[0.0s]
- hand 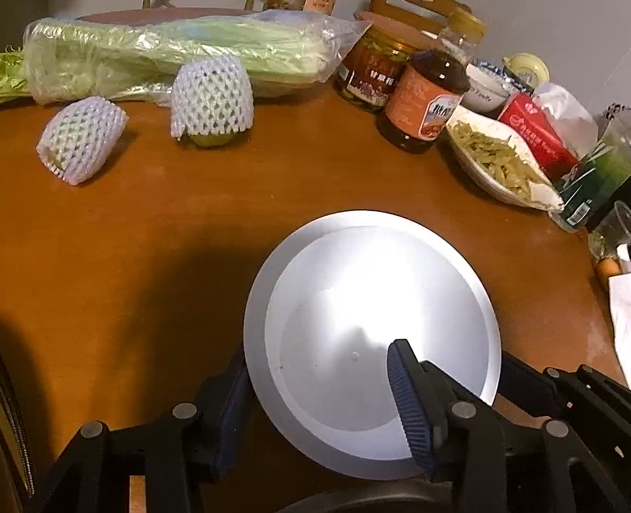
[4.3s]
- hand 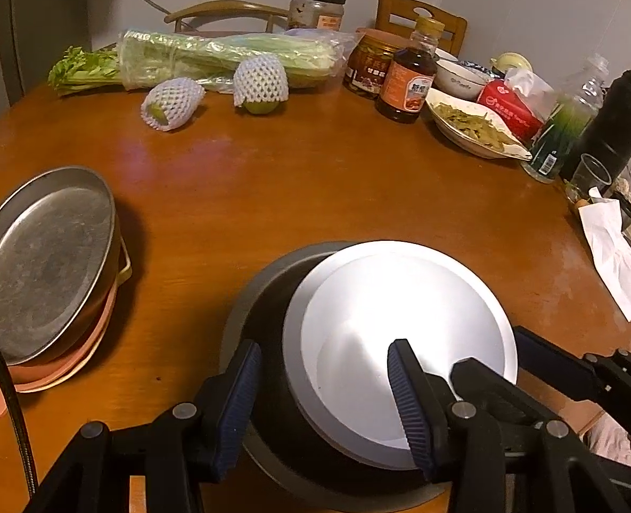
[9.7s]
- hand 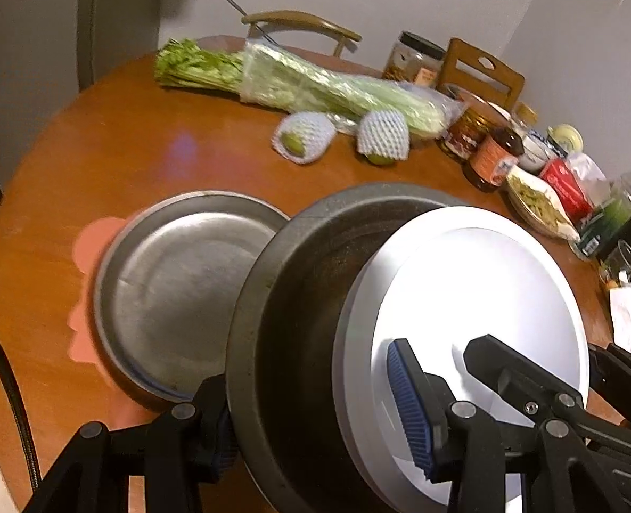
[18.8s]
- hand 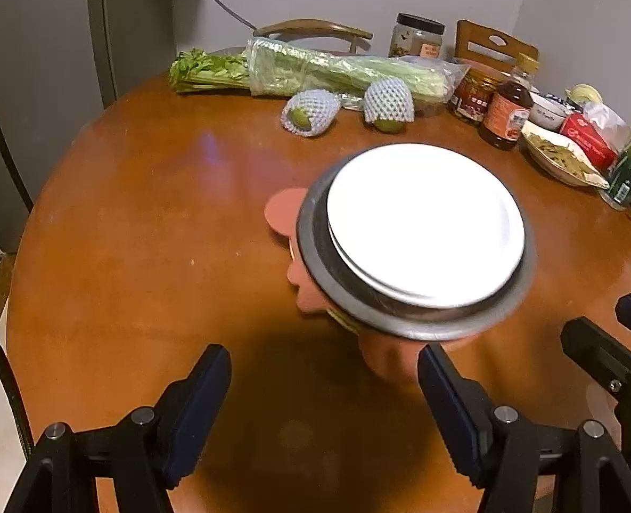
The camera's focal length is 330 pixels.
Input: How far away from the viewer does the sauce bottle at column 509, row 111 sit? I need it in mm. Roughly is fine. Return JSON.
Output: {"value_mm": 368}
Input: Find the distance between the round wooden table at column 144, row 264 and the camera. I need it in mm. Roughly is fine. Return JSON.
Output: {"value_mm": 222}
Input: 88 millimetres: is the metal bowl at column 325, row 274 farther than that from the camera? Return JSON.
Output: {"value": true}
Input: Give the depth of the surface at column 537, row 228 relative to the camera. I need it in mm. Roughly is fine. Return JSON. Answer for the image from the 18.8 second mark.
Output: {"value_mm": 302}
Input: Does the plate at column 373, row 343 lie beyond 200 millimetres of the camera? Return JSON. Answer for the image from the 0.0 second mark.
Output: {"value": false}
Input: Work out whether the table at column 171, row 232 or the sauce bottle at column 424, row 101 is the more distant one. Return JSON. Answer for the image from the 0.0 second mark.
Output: {"value": "sauce bottle"}
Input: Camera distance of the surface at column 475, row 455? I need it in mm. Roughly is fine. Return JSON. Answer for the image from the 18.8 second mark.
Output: {"value_mm": 61}
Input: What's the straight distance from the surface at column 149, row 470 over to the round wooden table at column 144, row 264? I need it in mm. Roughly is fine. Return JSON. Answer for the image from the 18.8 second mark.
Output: {"value_mm": 197}
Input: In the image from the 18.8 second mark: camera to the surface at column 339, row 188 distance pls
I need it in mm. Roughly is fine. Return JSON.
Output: {"value_mm": 178}
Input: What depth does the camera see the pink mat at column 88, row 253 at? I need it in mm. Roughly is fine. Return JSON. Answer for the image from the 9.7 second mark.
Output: {"value_mm": 172}
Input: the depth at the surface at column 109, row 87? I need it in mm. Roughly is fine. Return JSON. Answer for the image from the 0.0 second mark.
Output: {"value_mm": 210}
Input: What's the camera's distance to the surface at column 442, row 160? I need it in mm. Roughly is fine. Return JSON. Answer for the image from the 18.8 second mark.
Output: {"value_mm": 185}
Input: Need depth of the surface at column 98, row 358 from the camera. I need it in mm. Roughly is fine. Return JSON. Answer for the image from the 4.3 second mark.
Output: {"value_mm": 157}
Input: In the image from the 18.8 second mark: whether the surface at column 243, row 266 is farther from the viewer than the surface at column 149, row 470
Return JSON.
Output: {"value": true}
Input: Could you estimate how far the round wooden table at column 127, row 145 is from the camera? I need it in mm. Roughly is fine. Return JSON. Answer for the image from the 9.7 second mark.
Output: {"value_mm": 289}
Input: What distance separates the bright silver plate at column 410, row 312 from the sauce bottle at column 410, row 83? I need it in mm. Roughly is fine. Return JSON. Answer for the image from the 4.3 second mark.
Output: {"value_mm": 321}
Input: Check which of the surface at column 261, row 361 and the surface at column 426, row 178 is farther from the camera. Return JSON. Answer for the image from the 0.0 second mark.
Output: {"value": "surface at column 426, row 178"}
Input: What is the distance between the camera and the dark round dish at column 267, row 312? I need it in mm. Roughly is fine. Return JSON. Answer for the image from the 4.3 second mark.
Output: {"value_mm": 155}
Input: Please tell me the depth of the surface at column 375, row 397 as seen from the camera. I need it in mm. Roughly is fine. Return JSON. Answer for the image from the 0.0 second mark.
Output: {"value_mm": 143}
